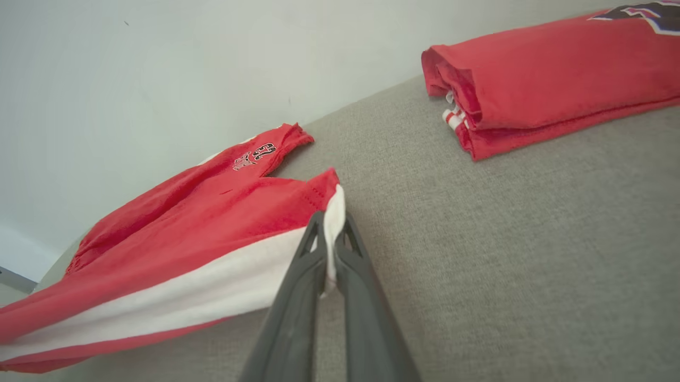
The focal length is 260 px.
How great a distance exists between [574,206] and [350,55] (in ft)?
1.477

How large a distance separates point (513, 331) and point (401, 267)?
0.214 ft

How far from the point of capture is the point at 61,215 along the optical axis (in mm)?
788

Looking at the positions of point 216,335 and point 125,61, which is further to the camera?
point 125,61

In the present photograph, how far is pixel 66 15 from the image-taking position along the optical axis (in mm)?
432

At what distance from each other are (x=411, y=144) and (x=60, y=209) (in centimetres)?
107.3

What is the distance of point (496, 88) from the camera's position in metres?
0.182

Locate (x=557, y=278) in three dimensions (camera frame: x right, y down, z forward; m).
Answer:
(0.110, 0.034, 0.128)

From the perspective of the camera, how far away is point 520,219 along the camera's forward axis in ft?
0.505

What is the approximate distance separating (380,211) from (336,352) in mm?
102

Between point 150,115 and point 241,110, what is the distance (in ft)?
0.688

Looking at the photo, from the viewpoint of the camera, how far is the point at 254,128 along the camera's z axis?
57.8 cm

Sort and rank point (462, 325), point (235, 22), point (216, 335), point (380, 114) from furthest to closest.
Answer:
point (235, 22)
point (380, 114)
point (216, 335)
point (462, 325)

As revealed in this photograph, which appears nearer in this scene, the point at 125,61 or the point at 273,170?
the point at 273,170

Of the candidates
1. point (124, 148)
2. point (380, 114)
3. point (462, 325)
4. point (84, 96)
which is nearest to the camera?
point (462, 325)

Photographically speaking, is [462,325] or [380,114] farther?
[380,114]

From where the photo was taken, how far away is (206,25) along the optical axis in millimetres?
447

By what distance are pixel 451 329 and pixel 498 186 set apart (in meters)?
0.101

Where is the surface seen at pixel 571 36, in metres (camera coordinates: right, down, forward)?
(0.181, -0.137, 0.192)

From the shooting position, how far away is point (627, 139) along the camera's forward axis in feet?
0.516

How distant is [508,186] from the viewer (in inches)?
6.72

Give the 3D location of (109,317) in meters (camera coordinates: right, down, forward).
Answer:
(-0.151, 0.069, 0.165)

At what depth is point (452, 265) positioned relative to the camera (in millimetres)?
153
